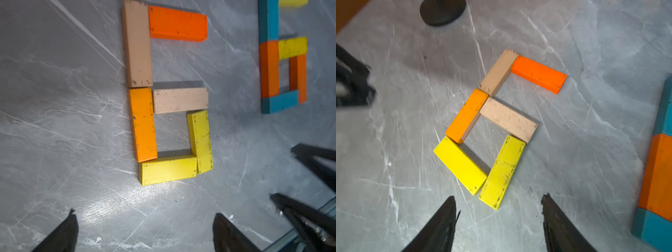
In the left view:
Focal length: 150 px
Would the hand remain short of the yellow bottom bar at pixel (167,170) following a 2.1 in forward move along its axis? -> Yes.
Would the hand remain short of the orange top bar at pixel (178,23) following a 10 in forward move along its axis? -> No.
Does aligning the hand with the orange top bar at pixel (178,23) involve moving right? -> Yes.
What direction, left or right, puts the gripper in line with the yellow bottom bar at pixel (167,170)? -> Right, as far as I can tell.
